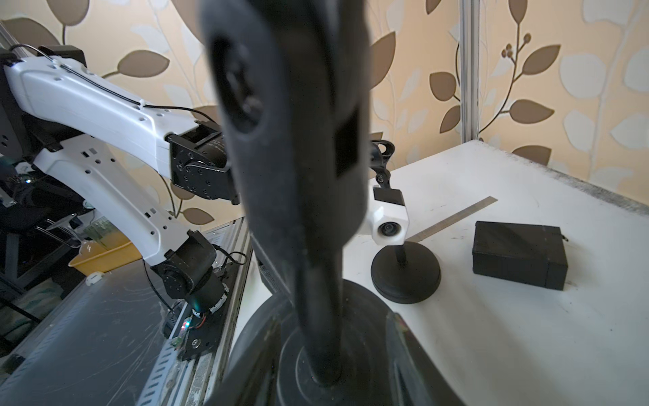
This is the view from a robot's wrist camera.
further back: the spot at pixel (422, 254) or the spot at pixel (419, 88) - The spot at pixel (419, 88)
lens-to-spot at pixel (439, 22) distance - 582mm
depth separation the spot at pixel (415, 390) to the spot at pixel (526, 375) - 184mm
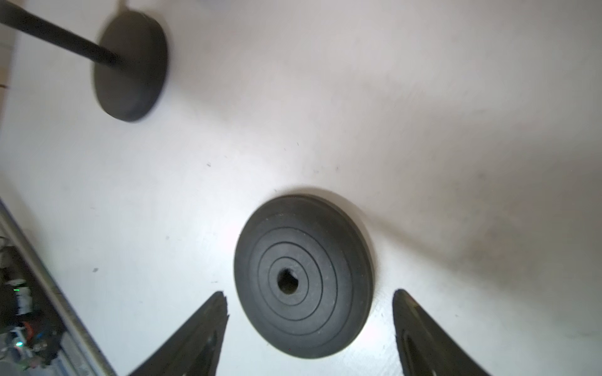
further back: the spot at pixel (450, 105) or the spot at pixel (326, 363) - The spot at pixel (326, 363)
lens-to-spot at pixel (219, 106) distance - 191mm
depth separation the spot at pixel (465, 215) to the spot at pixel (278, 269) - 28mm
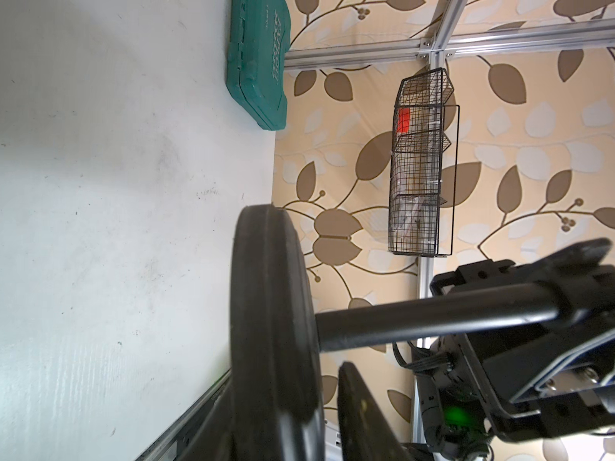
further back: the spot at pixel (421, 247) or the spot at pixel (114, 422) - The spot at pixel (421, 247)
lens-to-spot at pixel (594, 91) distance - 629mm
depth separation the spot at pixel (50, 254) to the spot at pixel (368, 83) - 535mm
